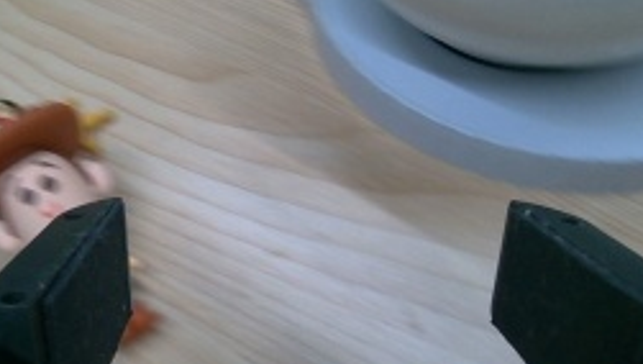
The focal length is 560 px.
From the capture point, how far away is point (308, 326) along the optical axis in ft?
0.477

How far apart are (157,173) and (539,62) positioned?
11.5 cm

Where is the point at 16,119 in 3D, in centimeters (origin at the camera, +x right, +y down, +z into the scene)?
(-8.2, -1.7, 14.3)

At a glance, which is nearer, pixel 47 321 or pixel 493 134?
pixel 47 321

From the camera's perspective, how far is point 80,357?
76 millimetres

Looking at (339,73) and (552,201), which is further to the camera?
(339,73)

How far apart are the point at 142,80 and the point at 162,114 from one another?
1.9 centimetres

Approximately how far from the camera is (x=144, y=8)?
0.222 metres

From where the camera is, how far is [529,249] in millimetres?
98

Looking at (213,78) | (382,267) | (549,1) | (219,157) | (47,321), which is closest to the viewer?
(47,321)

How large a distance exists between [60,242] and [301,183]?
97mm

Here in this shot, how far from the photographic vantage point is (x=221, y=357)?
14.0 centimetres

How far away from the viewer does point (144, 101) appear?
19.2cm

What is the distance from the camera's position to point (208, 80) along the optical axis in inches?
7.79

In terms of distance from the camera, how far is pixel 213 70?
0.661 ft

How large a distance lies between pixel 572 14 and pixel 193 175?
111 mm

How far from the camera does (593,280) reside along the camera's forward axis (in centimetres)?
8.3

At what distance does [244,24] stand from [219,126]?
0.052 meters

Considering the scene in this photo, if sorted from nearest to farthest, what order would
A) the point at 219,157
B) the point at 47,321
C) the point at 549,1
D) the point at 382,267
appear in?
the point at 47,321, the point at 549,1, the point at 382,267, the point at 219,157

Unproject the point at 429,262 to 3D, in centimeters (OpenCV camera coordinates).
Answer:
(2.9, 2.3, 15.7)

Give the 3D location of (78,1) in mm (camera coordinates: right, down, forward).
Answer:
(-101, -75, 226)

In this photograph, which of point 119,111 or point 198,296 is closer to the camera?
point 198,296

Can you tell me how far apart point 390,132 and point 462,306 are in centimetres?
6.1
